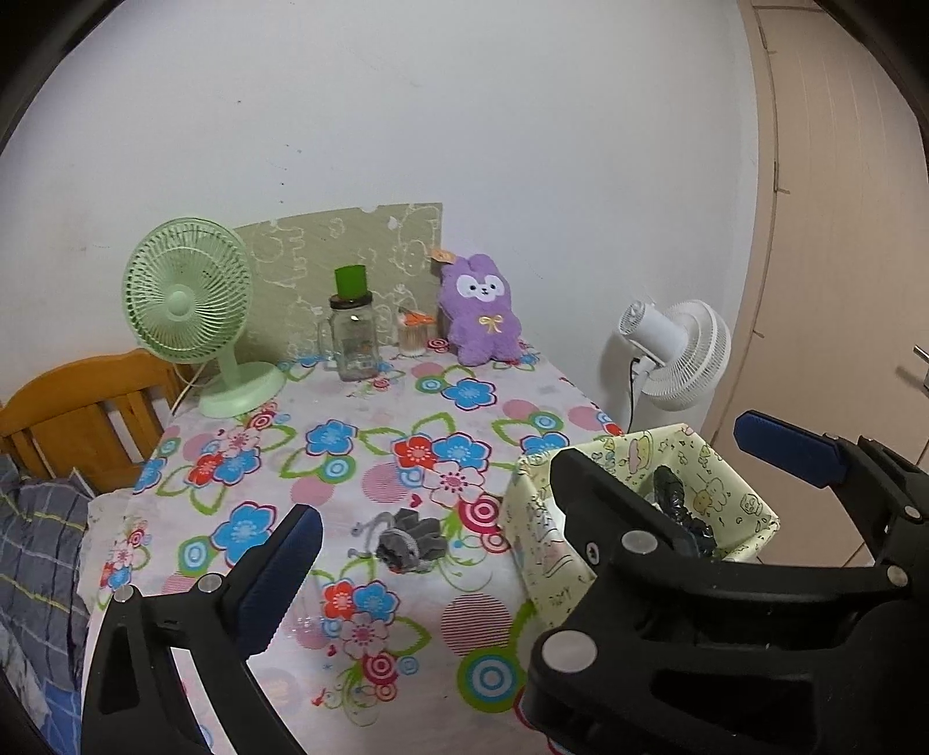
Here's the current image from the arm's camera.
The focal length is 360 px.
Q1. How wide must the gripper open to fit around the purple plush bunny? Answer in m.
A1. Approx. 0.12 metres

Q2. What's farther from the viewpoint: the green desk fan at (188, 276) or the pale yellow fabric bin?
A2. The green desk fan

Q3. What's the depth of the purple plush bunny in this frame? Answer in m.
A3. Approx. 0.61 metres

